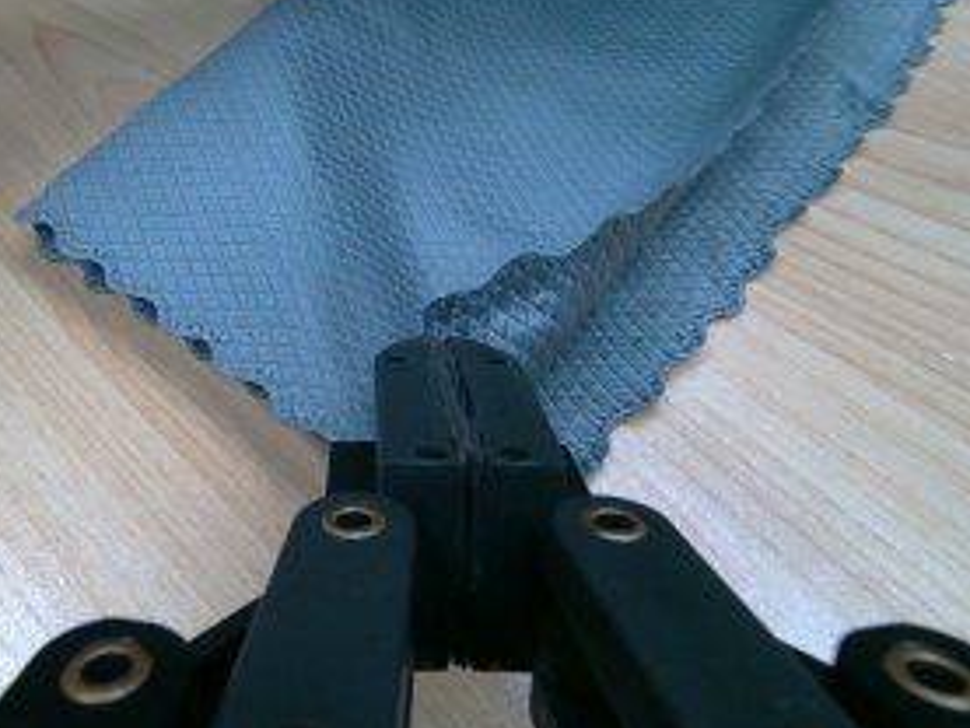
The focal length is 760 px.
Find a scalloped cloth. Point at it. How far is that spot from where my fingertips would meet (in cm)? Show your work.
Where the fingertips would meet: at (437, 422), depth ≈ 11.2 cm
Scalloped cloth: at (499, 152), depth ≈ 14.6 cm
Forward = object depth - fingertip depth = 14.6 - 11.2 = 3.4 cm
Right of the fingertips ≈ 1.5 cm
Down from the fingertips ≈ -5.0 cm
Total distance = √(forward² + right² + down²) = √(3.4² + 1.5² + (-5.0)²) = 6.2 cm
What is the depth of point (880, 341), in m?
0.133
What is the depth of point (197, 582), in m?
0.114
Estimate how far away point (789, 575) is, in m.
0.111
